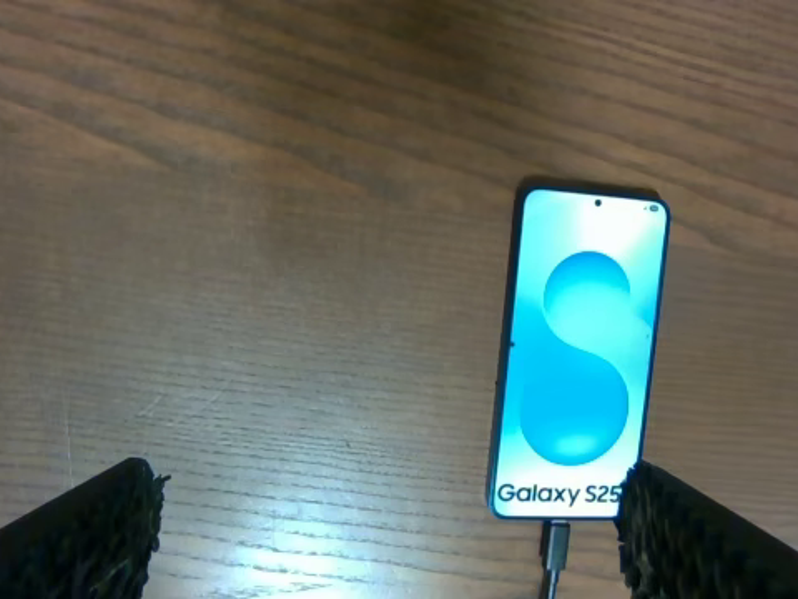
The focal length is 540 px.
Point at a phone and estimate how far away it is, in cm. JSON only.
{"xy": [592, 227], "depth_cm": 25.1}
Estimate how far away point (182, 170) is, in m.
0.23
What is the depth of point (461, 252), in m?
0.25
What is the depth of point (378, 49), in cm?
23.7
